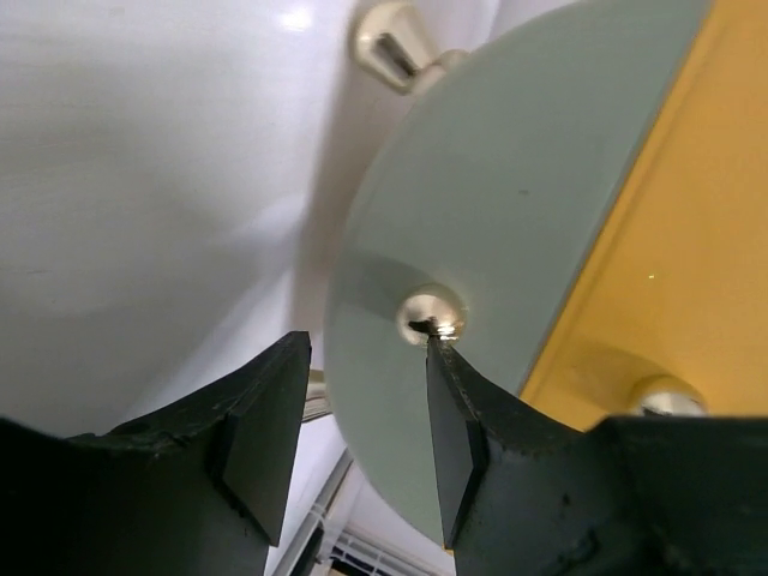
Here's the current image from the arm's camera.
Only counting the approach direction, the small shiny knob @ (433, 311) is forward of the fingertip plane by 0.9cm.
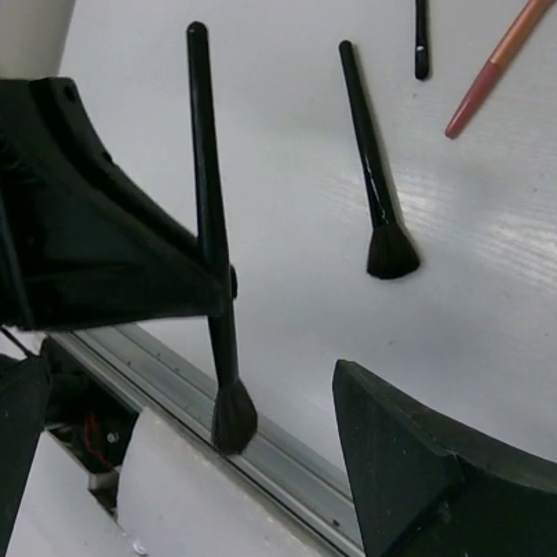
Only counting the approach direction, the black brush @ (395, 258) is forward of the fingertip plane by 19.3cm.
